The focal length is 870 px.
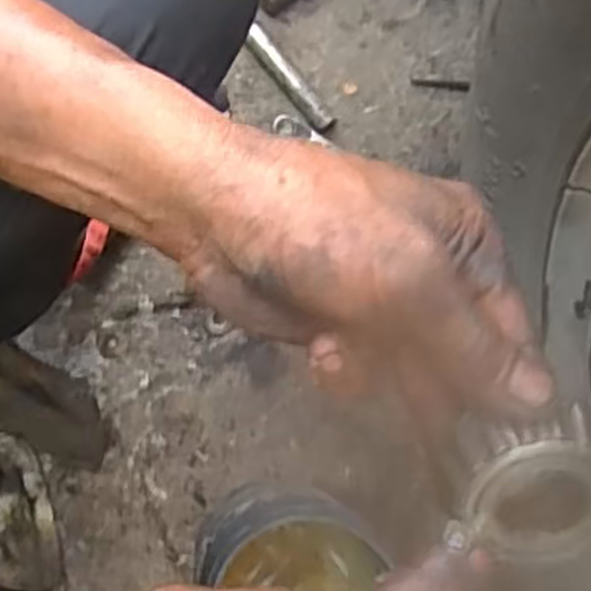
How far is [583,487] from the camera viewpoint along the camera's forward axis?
55.1 centimetres

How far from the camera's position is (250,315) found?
0.287 metres

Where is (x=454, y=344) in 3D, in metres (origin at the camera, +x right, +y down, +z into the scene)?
(0.046, 0.014, 0.263)

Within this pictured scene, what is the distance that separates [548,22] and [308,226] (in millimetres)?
204

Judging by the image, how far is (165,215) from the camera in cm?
27.4

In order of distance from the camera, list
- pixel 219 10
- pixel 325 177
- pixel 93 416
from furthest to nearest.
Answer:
1. pixel 93 416
2. pixel 219 10
3. pixel 325 177

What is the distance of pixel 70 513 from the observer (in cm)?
70.3

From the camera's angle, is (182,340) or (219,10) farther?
(182,340)

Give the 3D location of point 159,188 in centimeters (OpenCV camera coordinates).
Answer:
(-4.3, -3.4, 26.7)

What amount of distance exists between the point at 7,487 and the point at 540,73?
1.673 ft

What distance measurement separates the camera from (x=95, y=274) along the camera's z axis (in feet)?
2.410

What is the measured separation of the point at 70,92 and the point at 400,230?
11.0 centimetres

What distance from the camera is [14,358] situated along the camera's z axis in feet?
2.310

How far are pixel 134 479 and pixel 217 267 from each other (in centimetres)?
46.8

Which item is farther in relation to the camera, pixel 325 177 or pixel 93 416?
pixel 93 416

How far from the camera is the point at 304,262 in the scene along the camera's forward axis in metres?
0.252

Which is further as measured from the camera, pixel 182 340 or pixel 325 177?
pixel 182 340

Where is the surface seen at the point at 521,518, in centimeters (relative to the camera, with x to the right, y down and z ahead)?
(14.0, 14.0, 57.8)

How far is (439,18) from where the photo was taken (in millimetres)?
796

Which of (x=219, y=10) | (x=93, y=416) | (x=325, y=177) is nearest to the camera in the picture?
(x=325, y=177)

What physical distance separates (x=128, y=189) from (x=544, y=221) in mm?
283

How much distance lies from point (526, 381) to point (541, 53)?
7.76 inches

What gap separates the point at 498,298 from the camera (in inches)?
11.34
